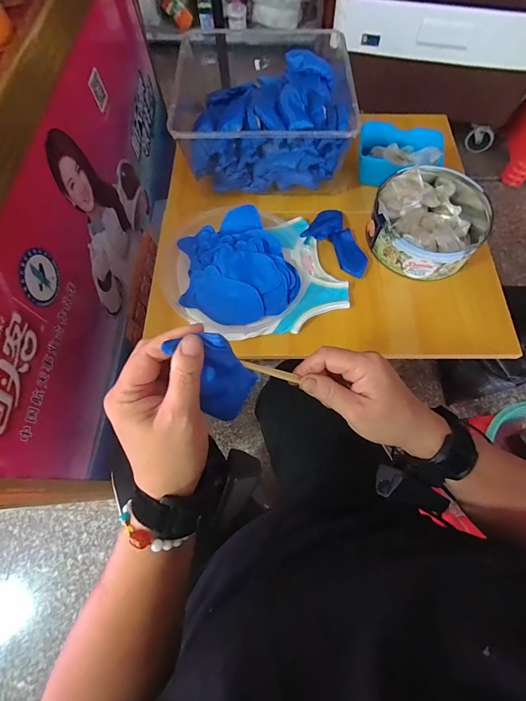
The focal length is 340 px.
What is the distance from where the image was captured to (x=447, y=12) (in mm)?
918

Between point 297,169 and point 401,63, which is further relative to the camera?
point 401,63

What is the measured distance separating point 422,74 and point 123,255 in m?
1.102

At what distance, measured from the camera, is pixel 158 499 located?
24.4 cm

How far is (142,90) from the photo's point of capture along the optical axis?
88.0cm

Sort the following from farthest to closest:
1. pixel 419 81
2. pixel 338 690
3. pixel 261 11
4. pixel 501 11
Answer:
pixel 261 11 → pixel 419 81 → pixel 501 11 → pixel 338 690

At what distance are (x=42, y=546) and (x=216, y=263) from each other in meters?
0.822

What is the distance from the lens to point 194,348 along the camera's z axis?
24.7 centimetres

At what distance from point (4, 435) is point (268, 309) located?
16.43 inches

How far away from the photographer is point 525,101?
1.099 meters

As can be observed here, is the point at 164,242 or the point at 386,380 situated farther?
the point at 164,242

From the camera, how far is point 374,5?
0.928m

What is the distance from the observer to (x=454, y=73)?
1.036 m

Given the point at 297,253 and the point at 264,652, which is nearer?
the point at 264,652

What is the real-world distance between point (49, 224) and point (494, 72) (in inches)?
53.52

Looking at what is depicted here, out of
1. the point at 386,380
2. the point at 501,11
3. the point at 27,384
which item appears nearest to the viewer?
the point at 386,380

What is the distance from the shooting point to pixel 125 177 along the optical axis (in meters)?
0.807

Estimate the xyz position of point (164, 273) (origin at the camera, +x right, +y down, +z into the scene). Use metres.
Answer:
(-0.162, -0.129, 0.558)

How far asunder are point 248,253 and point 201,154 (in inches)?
7.68

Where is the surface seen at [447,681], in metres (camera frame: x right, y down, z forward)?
(0.097, 0.173, 0.176)

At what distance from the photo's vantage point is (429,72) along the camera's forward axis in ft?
3.406

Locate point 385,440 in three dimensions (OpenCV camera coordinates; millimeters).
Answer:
(108, 79, 293)

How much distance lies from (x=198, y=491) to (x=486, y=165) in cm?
158.0
